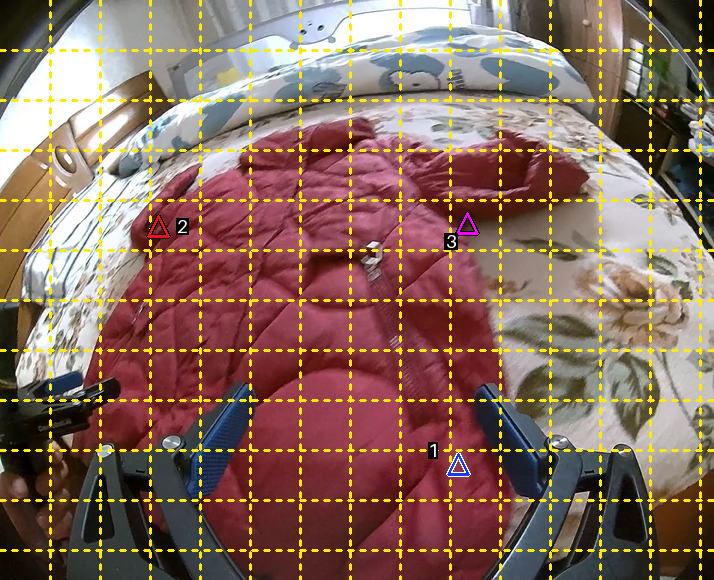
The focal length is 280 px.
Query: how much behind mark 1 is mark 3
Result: about 162 mm
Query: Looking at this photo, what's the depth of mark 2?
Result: about 360 mm
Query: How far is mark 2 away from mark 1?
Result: about 514 mm
